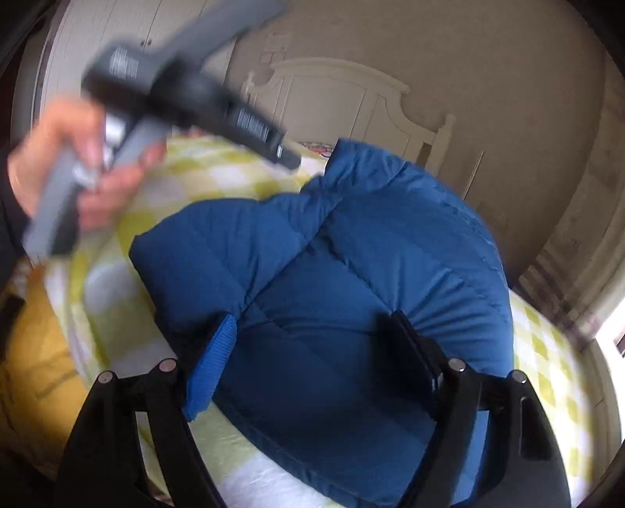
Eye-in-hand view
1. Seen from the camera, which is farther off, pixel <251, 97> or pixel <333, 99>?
pixel <251, 97>
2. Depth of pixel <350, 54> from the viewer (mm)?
1042 millimetres
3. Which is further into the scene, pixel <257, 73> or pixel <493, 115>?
pixel <257, 73>
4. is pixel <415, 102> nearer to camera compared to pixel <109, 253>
no
